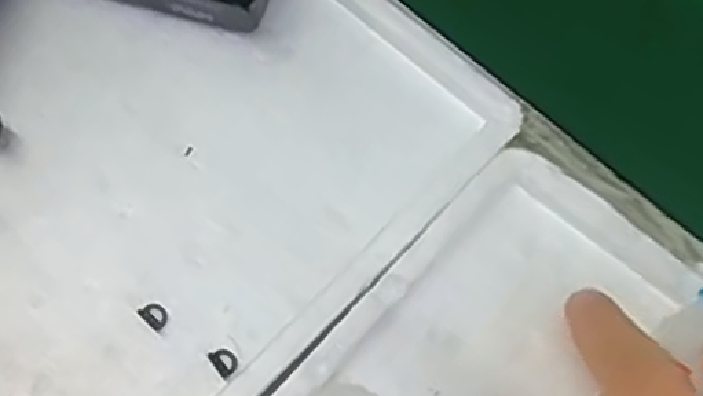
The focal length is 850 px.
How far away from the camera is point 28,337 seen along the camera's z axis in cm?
29.4

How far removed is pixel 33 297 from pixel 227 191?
83 mm

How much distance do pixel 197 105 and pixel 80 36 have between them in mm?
54

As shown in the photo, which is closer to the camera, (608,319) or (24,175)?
(608,319)

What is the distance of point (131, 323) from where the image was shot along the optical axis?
299mm

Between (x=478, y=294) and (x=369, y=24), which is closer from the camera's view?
(x=478, y=294)

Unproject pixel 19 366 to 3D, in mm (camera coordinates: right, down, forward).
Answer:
(-120, 61, 291)

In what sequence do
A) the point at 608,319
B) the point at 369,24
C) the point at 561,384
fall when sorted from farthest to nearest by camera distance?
the point at 369,24
the point at 561,384
the point at 608,319

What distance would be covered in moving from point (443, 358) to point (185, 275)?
0.096 metres

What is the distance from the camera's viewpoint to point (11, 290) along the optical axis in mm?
296

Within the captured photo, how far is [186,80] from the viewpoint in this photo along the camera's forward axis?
0.333m

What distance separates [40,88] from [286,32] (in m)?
0.100

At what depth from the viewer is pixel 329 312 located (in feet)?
0.987

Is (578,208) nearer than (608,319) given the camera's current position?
No

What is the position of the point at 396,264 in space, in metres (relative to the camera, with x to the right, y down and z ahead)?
(0.015, 0.024, 0.310)

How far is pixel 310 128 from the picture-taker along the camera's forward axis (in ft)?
1.094

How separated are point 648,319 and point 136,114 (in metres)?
0.196

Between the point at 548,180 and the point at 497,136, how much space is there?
0.024 meters

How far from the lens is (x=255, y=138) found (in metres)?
0.332

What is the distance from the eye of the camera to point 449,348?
0.303m

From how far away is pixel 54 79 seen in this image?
32.0 cm

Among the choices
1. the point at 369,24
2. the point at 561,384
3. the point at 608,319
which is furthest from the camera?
the point at 369,24

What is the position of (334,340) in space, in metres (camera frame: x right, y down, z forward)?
(-0.006, 0.049, 0.296)
